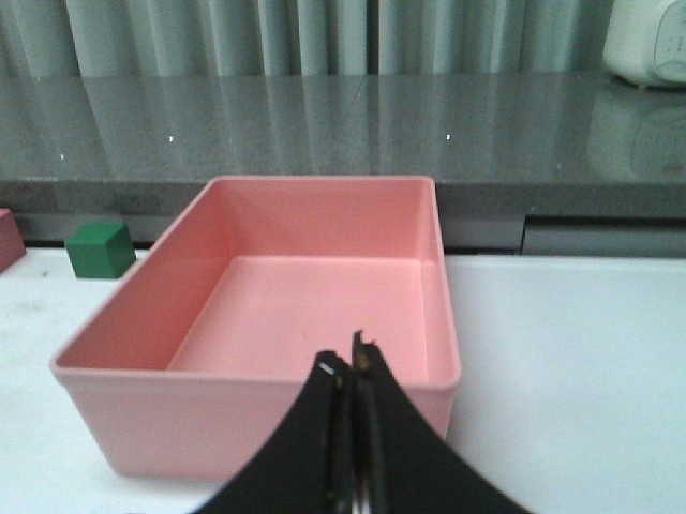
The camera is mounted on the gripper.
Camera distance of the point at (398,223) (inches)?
22.8 inches
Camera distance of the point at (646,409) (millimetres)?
402 millimetres
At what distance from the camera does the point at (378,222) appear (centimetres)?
58.0 centimetres
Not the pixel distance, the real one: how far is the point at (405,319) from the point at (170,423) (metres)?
0.247 metres
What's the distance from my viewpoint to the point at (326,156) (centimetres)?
66.0 centimetres
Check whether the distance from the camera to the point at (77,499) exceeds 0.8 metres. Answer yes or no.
no
